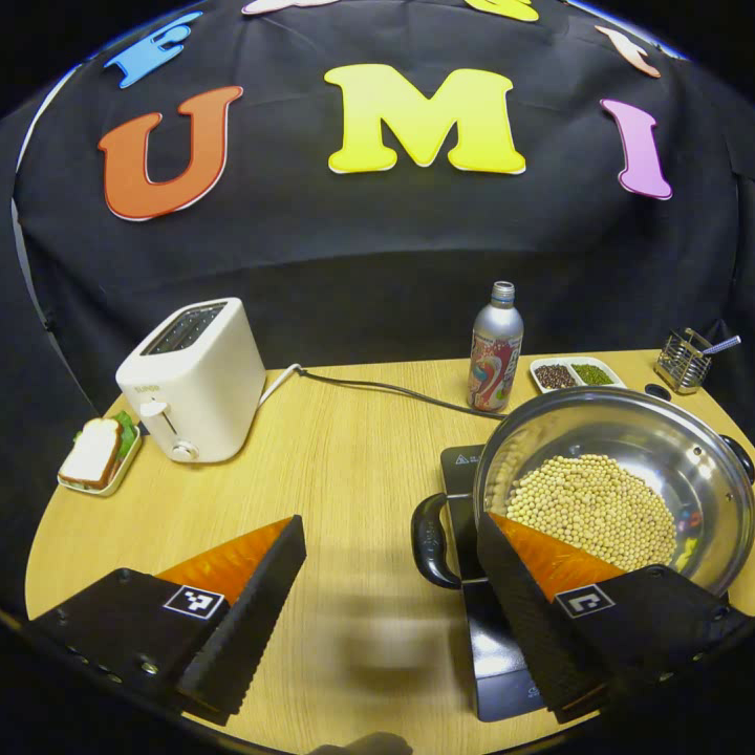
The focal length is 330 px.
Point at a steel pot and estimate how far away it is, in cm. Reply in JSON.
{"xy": [653, 439], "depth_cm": 26.4}
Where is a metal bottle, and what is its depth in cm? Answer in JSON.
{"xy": [495, 352], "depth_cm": 36.2}
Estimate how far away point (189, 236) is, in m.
0.434
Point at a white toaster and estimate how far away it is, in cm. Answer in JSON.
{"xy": [191, 378], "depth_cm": 28.3}
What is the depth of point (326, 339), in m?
0.590
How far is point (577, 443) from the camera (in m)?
0.287
